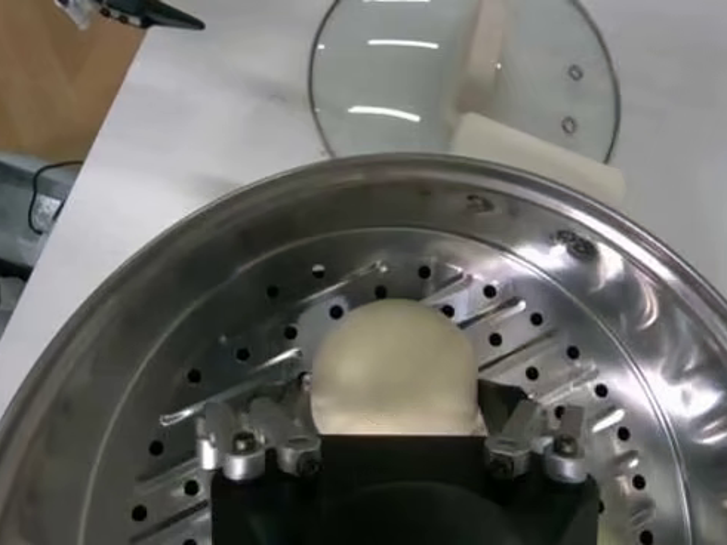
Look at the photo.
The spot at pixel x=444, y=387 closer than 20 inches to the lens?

yes

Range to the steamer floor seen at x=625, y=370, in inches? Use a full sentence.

In camera coordinates, the steamer floor seen at x=625, y=370 has a depth of 9.3 inches.

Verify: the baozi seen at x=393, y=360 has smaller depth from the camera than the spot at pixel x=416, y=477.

no

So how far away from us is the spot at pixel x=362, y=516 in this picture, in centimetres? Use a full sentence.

The depth of the spot at pixel x=362, y=516 is 12.5 centimetres.

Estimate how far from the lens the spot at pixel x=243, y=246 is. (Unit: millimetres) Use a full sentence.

The camera is separated from the spot at pixel x=243, y=246 by 208 millimetres.

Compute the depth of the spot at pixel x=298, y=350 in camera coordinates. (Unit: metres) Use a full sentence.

In camera coordinates, the spot at pixel x=298, y=350 has a depth of 0.237 metres.

